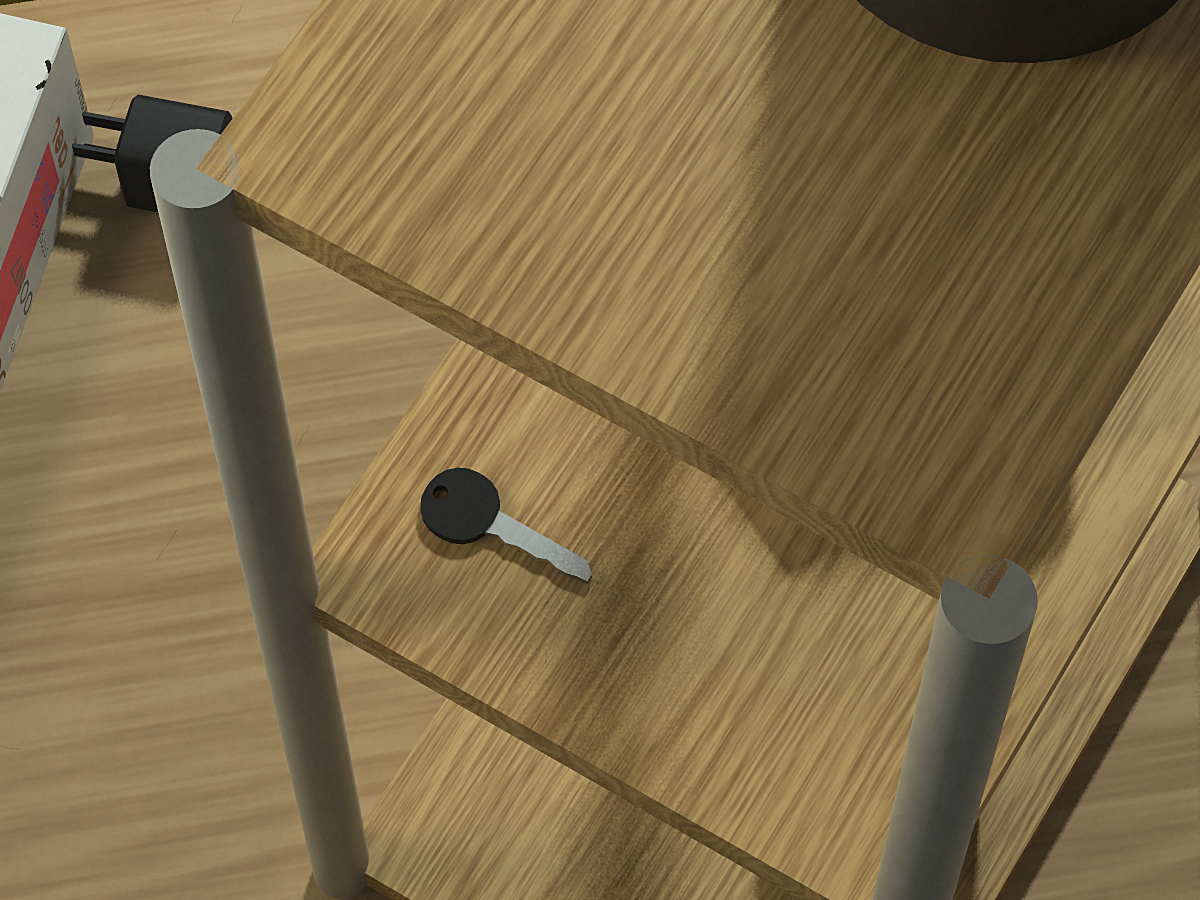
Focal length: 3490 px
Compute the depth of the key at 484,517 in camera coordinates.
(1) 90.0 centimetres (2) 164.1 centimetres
1
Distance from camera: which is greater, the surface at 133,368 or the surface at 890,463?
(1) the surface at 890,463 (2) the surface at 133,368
2
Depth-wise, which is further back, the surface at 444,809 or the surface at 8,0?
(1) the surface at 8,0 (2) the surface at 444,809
1
